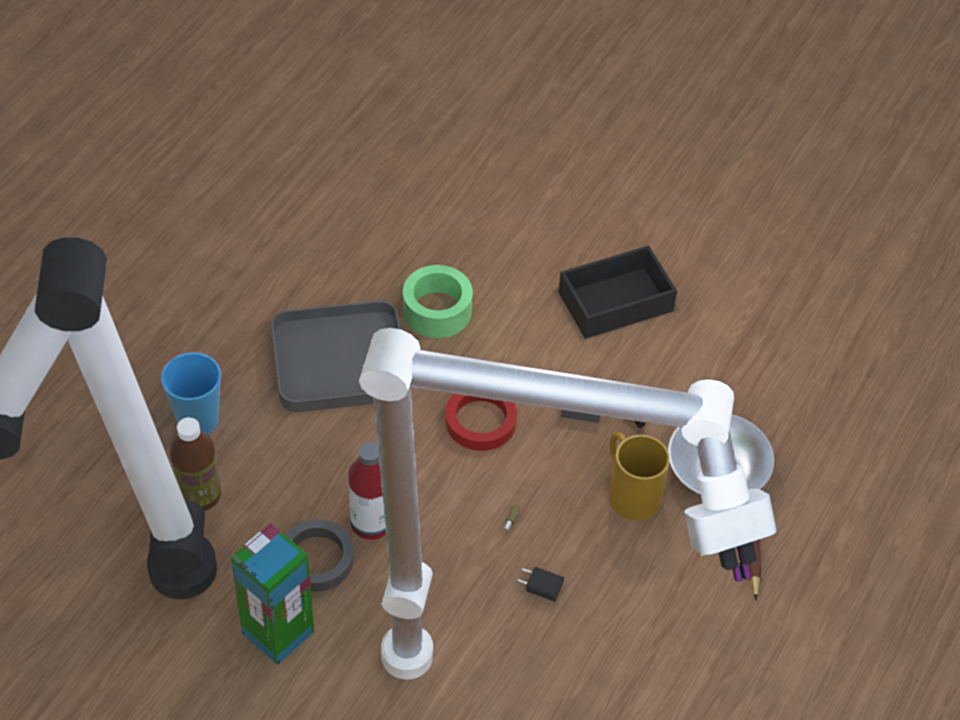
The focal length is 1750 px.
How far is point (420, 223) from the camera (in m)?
2.865
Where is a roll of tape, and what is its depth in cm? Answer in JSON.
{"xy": [333, 535], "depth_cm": 247.7}
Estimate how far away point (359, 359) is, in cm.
268.6
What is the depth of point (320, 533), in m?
2.487
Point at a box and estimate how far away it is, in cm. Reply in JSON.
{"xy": [273, 593], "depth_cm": 222.6}
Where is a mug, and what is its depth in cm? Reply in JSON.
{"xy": [643, 465], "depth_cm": 254.4}
